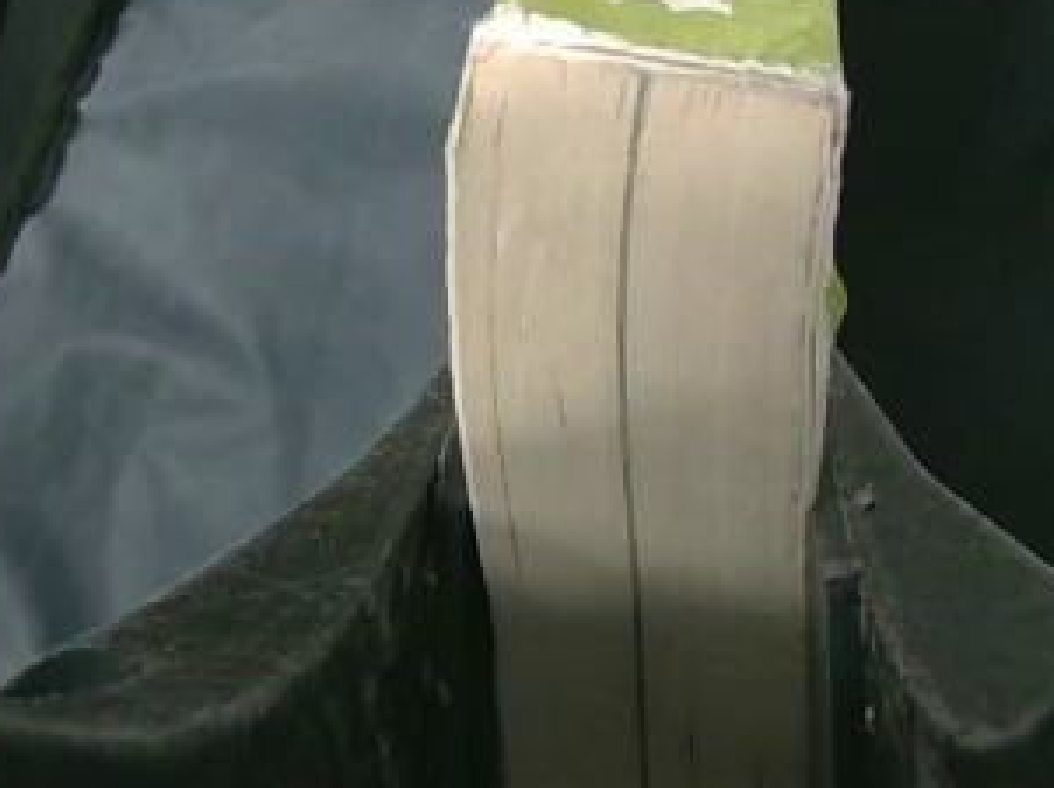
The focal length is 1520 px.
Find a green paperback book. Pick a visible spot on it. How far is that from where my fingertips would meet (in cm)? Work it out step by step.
Where the fingertips would meet: pixel (662, 377), depth: about 14.9 cm
Green paperback book: pixel (660, 351), depth: about 9.4 cm
Ahead = object depth - fingertip depth = 9.4 - 14.9 = -5.5 cm
Right of the fingertips: about 0.2 cm
Down from the fingertips: about -0.8 cm
Distance = sqrt(ahead^2 + right^2 + down^2) = sqrt((-5.5)^2 + 0.2^2 + (-0.8)^2) = 5.6 cm
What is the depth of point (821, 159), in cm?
8.9
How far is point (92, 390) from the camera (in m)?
0.376
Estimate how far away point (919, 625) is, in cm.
8.0
